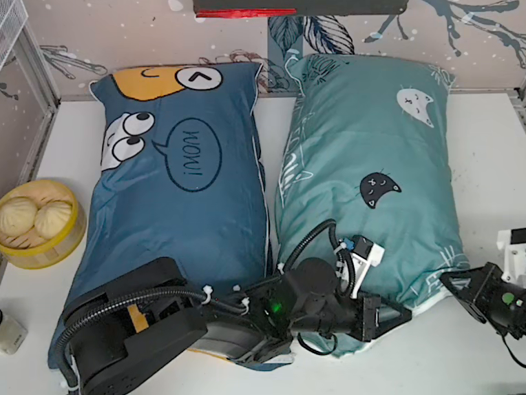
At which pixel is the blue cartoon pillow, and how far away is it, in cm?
(176, 176), 90.1 cm
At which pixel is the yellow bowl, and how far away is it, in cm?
(38, 223), 94.5 cm
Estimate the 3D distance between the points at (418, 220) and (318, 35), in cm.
50.9
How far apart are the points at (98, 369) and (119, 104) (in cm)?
63.9
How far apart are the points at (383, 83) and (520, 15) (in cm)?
35.0
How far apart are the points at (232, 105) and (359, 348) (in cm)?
52.3
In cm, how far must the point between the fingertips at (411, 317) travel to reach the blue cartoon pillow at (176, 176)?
45.5
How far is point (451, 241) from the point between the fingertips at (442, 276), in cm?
9.1
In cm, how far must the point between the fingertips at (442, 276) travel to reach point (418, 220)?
10.1
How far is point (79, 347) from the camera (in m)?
0.478
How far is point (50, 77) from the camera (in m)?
1.233
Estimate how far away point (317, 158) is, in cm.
93.2
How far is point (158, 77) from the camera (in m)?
1.070
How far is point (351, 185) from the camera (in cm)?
87.7
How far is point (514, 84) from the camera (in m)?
1.276
